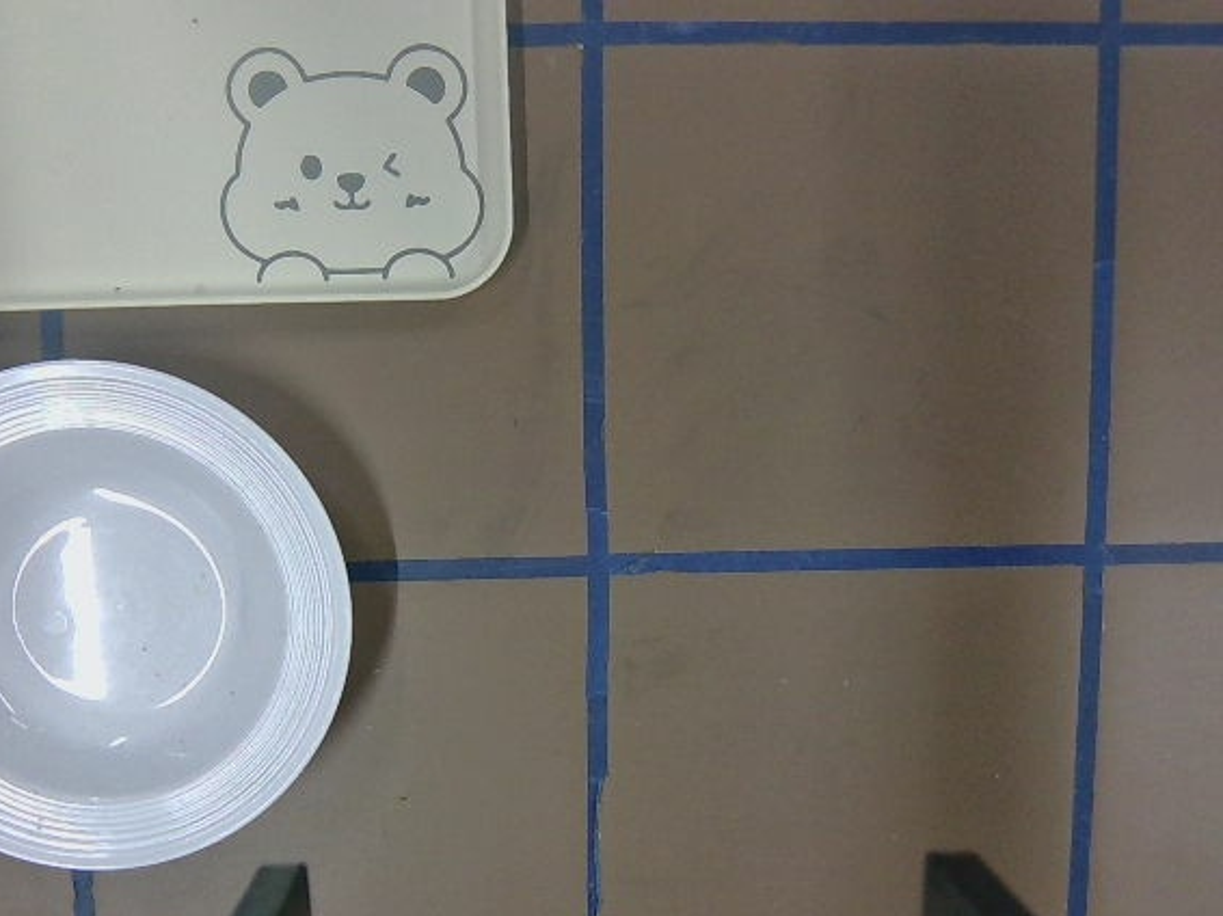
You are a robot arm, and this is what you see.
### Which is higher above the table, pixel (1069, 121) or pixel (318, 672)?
The one that's higher is pixel (318, 672).

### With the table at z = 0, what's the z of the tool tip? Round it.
The tool tip's height over the table is 31 cm.

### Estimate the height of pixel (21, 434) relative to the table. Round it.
Relative to the table, the height of pixel (21, 434) is 3 cm.

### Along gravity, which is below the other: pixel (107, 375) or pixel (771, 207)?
Of pixel (107, 375) and pixel (771, 207), pixel (771, 207) is lower.

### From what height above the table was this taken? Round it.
The camera is 46 cm above the table.

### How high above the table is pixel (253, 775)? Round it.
Pixel (253, 775) is 2 cm above the table.

